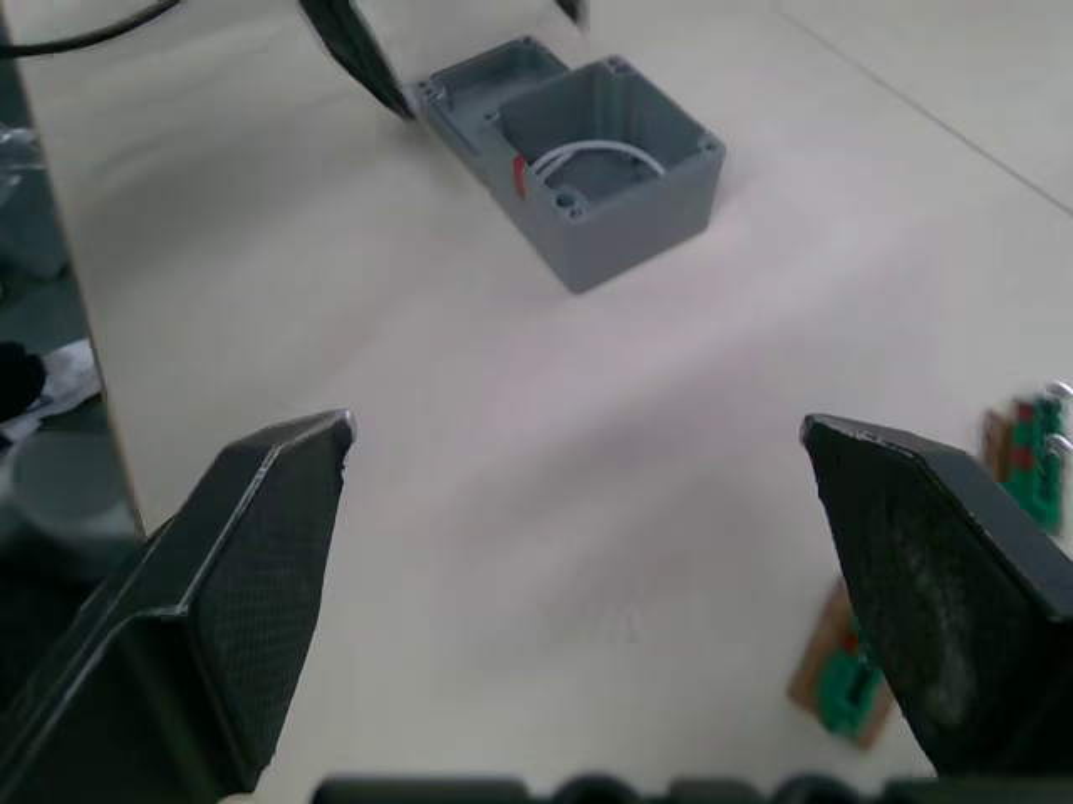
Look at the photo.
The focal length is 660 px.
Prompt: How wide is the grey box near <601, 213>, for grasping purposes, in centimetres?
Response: 8.1 cm

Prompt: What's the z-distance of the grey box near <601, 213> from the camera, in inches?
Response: Depth: 9.5 in.

